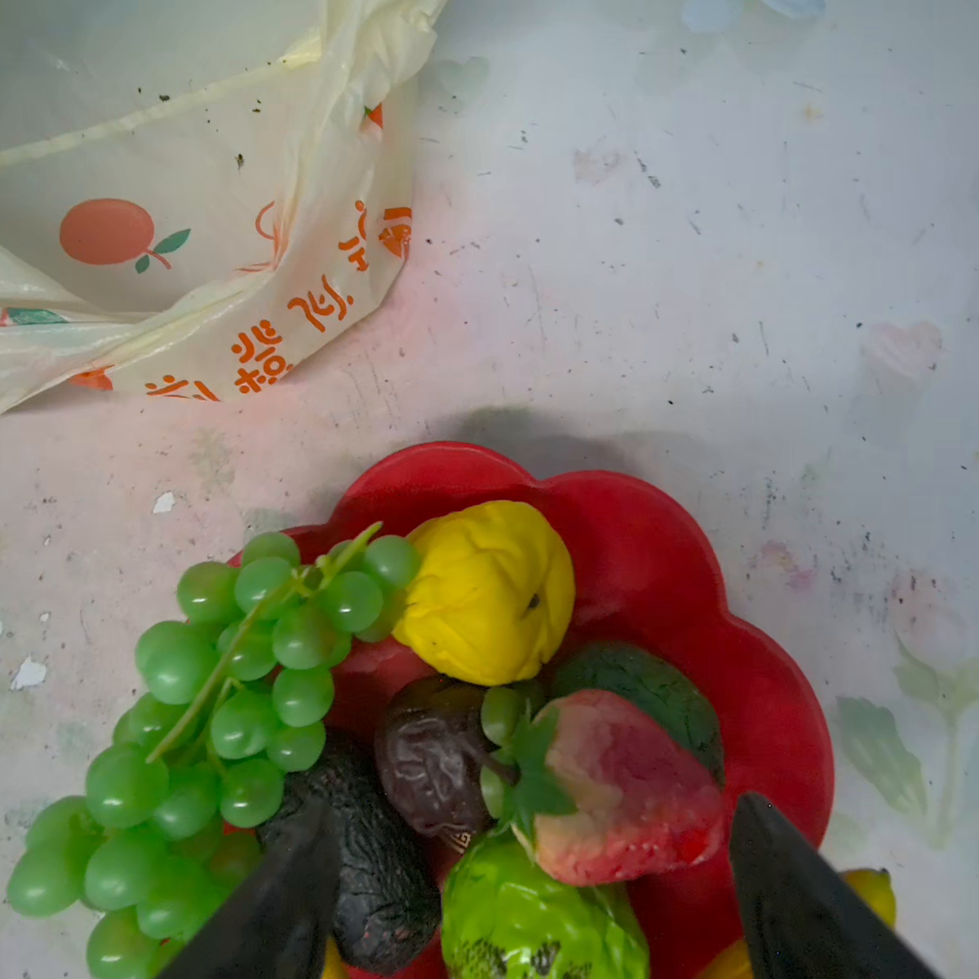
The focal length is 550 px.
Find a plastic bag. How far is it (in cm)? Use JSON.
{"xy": [35, 171], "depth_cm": 33.5}
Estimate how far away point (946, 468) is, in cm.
27.5
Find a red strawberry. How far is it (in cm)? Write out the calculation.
Location: (611, 800)
Edge pixels: (536, 718), (669, 870)
Size in pixels = √((669 − 536)² + (870 − 718)²) = 202 px
True size ≈ 5.7 cm
Distance from the camera = focal length × true size ÷ size in pixels = 550 × 5.7 ÷ 202 = 15.5 cm
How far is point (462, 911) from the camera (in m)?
0.178
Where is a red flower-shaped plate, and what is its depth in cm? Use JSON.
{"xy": [649, 582], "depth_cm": 23.6}
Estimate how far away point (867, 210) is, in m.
0.312
